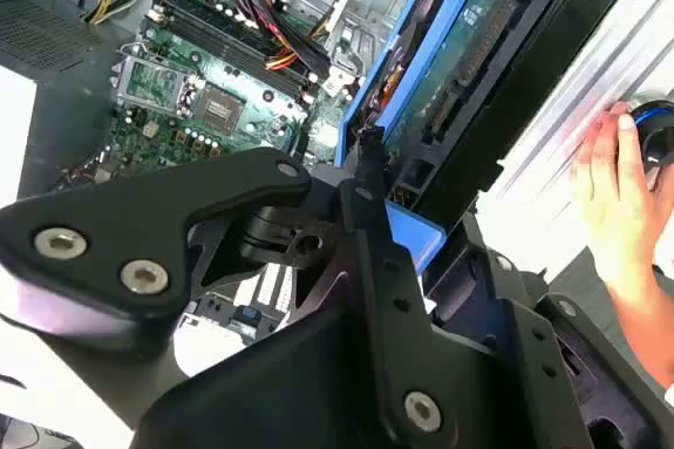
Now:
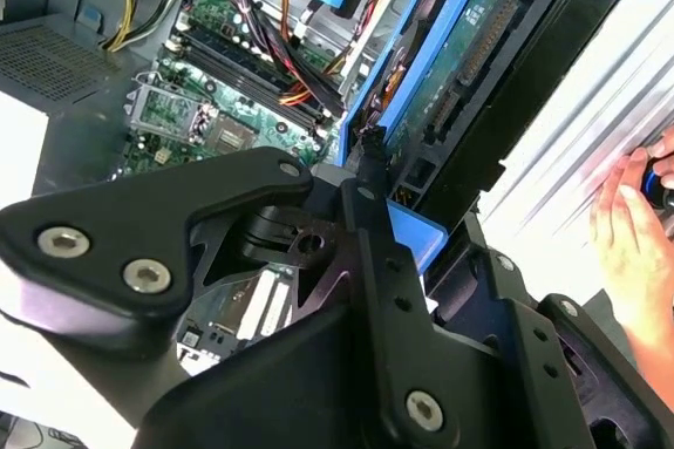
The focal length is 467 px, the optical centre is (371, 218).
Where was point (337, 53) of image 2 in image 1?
[319, 17]
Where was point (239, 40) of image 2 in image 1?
[222, 8]
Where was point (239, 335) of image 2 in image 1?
[236, 302]
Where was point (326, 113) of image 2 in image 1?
[312, 77]
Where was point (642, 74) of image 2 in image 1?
[618, 29]
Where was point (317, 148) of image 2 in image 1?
[304, 115]
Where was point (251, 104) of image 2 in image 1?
[237, 74]
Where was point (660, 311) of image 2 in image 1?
[643, 262]
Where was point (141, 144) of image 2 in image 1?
[128, 119]
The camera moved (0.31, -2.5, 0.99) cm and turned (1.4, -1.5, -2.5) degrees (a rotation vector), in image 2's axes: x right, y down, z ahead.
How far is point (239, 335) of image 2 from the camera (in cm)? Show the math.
Same point in image 1: (236, 302)
Lens distortion: small
Without the rotation = (236, 302) rotated by (-1.4, 1.5, 2.5) degrees = (245, 307)
Shift in y = 307 - 335 = -28 px
Pixels from centre = 307 - 218 = 89 px
Depth = (focal length * move down - pixels from centre * move ahead) / shift = (467 * (-2.5) - 89 * 0.99) / (-28) = (-1167.5 - 88.11) / (-28) = -1255.61 / (-28) = 44.8 cm
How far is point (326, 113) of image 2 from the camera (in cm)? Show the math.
Same point in image 1: (312, 77)
Lens distortion: small
Without the rotation = (312, 77) rotated by (-1.4, 1.5, 2.5) degrees = (331, 88)
Shift in y = 88 - 113 = -25 px
Pixels from centre = 88 - 218 = -130 px
Depth = (focal length * move down - pixels from centre * move ahead) / shift = (467 * (-2.5) - (-130) * 0.99) / (-25) = (-1167.5 - (-128.7)) / (-25) = -1038.8 / (-25) = 41.6 cm
